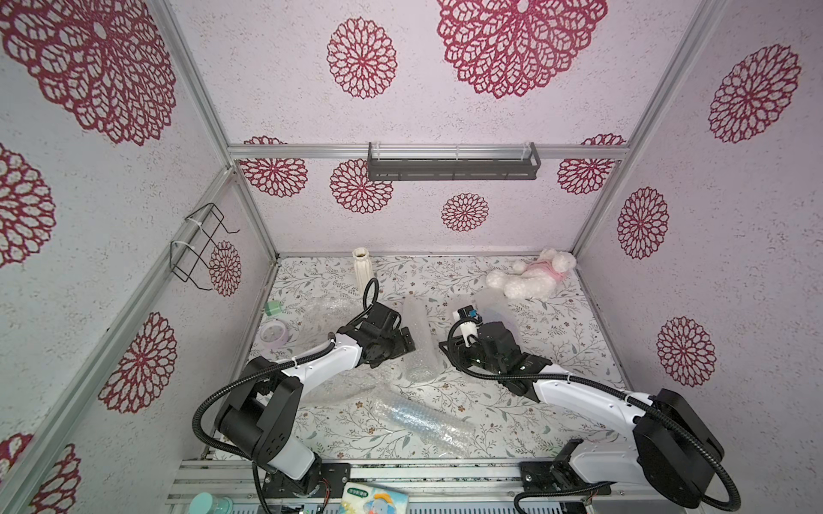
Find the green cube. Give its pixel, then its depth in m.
(273, 308), 1.065 m
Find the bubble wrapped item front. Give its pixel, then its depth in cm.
(451, 437), 77.9 cm
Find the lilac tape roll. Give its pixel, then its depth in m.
(274, 335), 0.984 m
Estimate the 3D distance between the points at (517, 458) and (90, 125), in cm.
111.1
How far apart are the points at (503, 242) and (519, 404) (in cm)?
62.6
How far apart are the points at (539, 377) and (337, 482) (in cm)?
52.7
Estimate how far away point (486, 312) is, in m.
1.03
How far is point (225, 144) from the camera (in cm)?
91.3
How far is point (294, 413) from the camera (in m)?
0.47
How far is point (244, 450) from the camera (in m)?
0.45
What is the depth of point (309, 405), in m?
0.86
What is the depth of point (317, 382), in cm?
53.8
